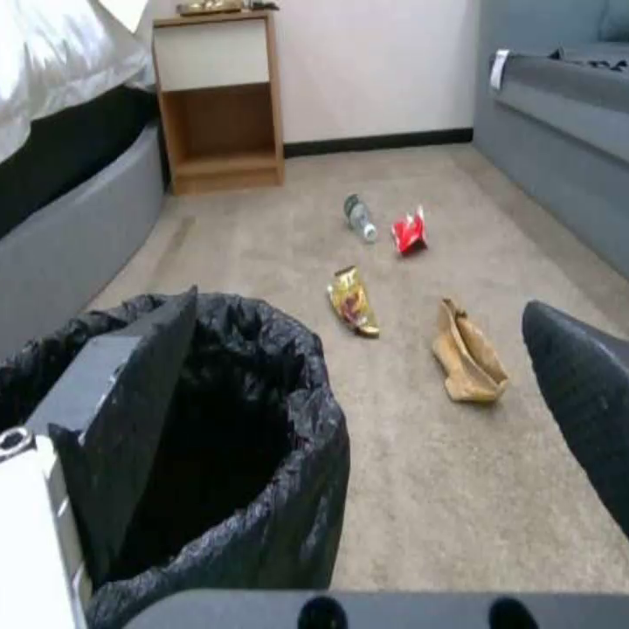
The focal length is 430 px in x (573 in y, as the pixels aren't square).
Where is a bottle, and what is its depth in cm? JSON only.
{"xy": [357, 212], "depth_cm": 121.1}
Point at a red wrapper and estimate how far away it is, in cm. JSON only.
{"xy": [410, 230], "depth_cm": 109.5}
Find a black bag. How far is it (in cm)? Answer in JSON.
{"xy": [238, 420], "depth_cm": 39.7}
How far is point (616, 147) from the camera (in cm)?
91.7
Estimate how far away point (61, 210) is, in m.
0.921
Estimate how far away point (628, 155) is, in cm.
88.3
